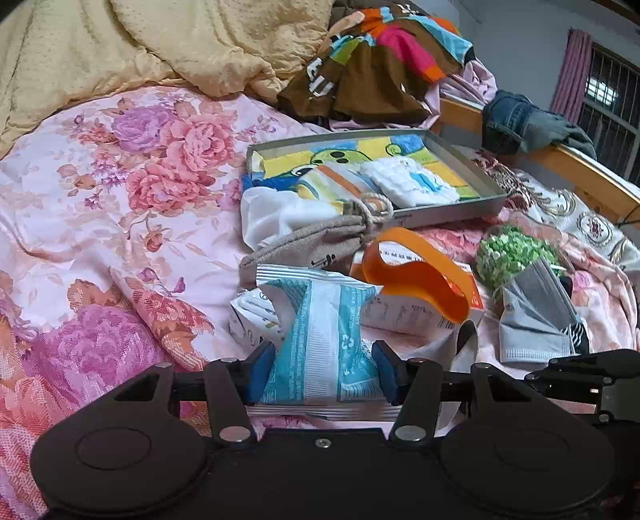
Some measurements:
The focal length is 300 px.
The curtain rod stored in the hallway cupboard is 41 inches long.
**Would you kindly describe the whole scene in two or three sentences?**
A black gripper reaches over a bed covered in pink floral fabric, with a blue and white packet between its fingers. Around it are a shallow box with a cartoon picture inside, a drawstring pouch, an orange loop-shaped object and a grey face mask. Clothes are draped over the wooden bed frame, and a barred window with a curtain is visible in the background.

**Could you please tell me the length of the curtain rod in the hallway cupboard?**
The curtain rod is 41 inches long.

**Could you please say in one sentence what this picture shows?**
It shows a robot gripper holding a small packet above a bed with a floral cover, where various household items are spread out.

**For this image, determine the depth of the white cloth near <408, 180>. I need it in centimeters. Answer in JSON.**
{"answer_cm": 36}

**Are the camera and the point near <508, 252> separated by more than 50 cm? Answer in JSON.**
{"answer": false}

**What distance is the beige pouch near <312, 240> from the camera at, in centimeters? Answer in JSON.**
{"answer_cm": 24}

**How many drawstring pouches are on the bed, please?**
Just one

